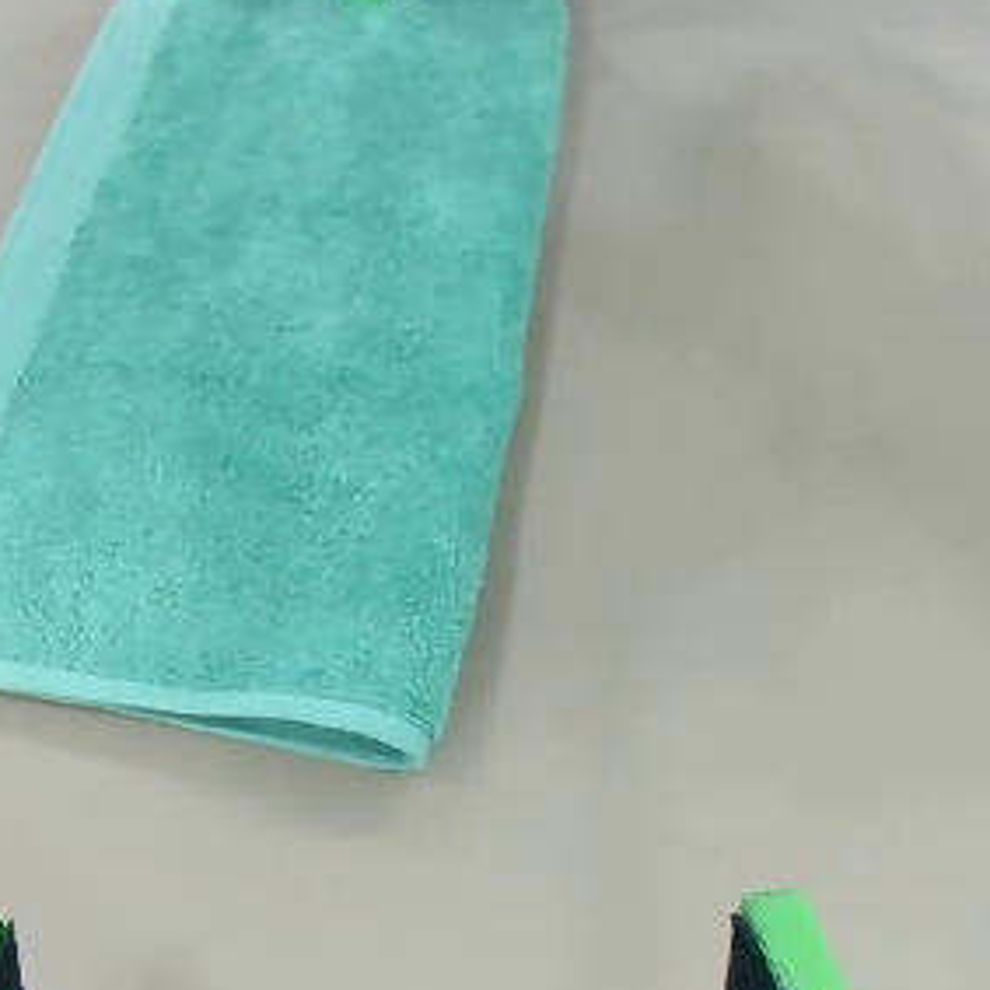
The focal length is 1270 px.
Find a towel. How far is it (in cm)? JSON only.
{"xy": [211, 470], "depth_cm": 37.9}
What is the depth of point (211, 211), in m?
0.418
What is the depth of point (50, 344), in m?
0.396
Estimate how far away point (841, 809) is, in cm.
34.5
